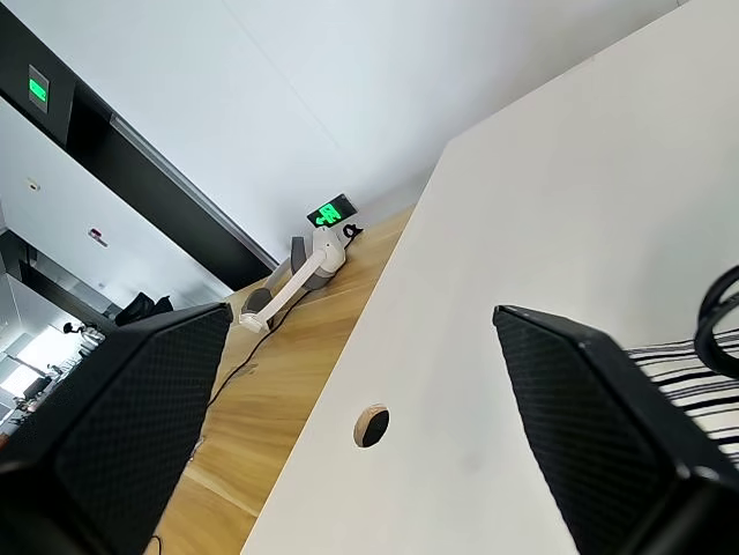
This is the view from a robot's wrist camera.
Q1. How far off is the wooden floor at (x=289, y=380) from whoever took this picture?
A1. Roughly 22.8 inches

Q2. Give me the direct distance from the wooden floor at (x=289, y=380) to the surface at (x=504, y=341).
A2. Roughly 20.8 inches

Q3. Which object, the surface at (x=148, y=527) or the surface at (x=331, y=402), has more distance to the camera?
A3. The surface at (x=331, y=402)

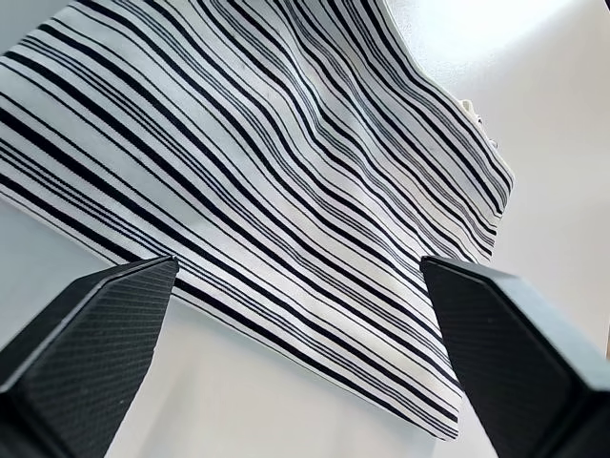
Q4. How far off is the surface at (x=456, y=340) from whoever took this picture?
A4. Roughly 3.2 inches

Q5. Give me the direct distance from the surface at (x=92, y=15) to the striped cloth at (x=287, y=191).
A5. Roughly 4.2 inches

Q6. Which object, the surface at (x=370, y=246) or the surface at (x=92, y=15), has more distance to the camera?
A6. The surface at (x=370, y=246)

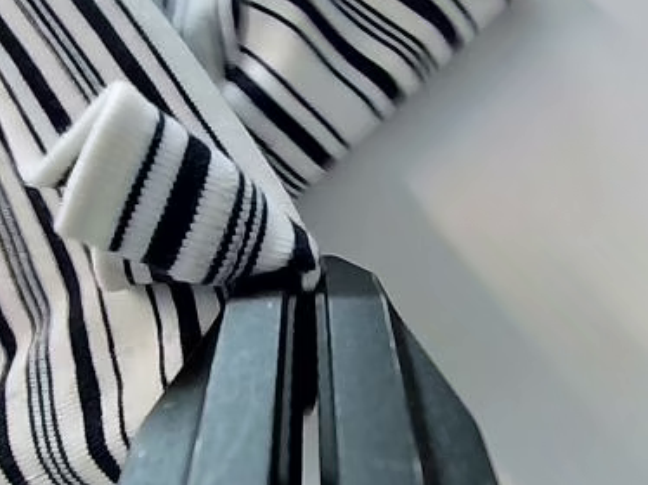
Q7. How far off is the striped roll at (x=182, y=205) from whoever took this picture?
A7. Roughly 2.9 inches

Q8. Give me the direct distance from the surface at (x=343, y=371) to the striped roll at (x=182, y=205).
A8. Roughly 1.3 inches

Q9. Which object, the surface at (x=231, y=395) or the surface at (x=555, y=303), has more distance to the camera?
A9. The surface at (x=555, y=303)

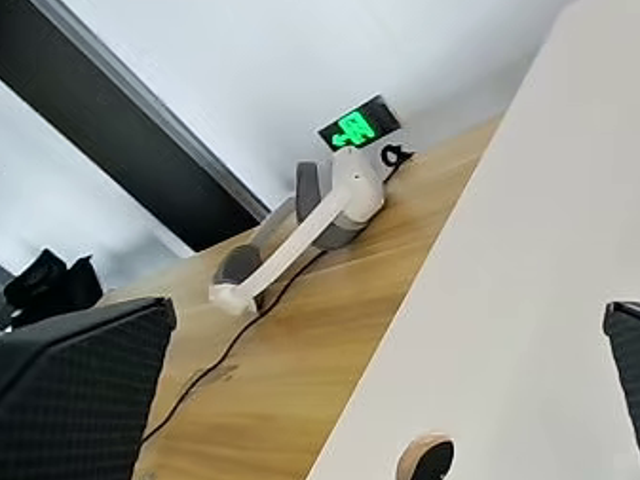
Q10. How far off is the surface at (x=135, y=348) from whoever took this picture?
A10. Roughly 3.5 inches

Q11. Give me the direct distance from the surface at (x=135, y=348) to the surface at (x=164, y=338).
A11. Roughly 0.4 inches

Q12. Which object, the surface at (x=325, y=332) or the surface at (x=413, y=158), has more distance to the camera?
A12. The surface at (x=413, y=158)

